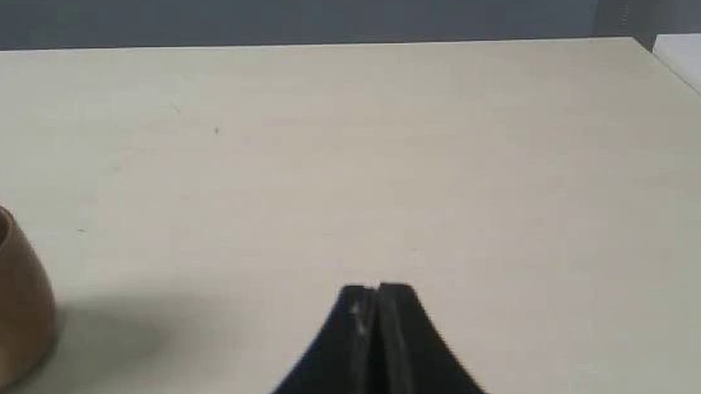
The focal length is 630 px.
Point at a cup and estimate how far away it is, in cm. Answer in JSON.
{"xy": [14, 292], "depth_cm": 29.0}
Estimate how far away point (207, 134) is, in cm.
52.1
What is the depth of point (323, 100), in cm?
57.5
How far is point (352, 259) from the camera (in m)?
0.396
